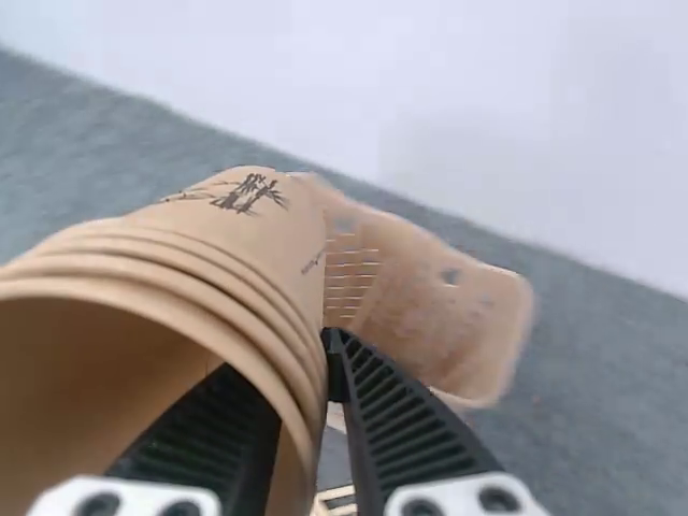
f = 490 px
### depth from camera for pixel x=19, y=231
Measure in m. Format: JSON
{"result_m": 0.398}

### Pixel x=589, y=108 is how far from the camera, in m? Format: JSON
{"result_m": 0.320}

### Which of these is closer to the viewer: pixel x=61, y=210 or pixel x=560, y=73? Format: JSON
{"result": "pixel x=560, y=73"}

